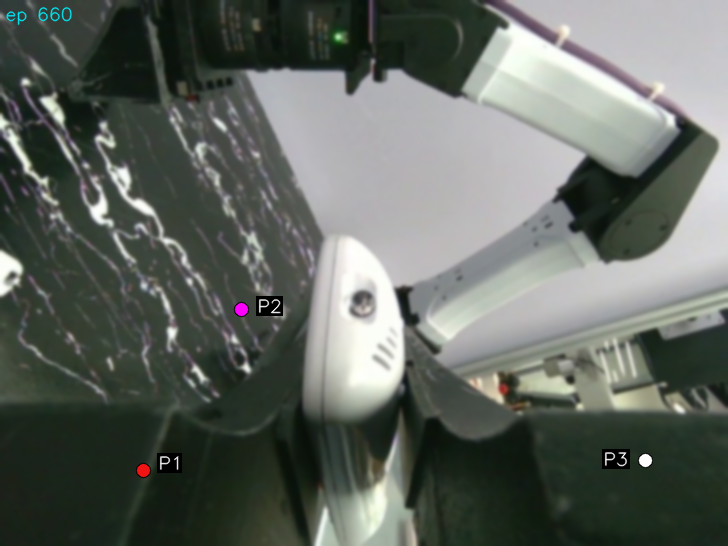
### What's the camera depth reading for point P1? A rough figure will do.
about 3 centimetres

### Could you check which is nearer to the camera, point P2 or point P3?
point P3

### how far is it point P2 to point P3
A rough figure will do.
about 44 centimetres

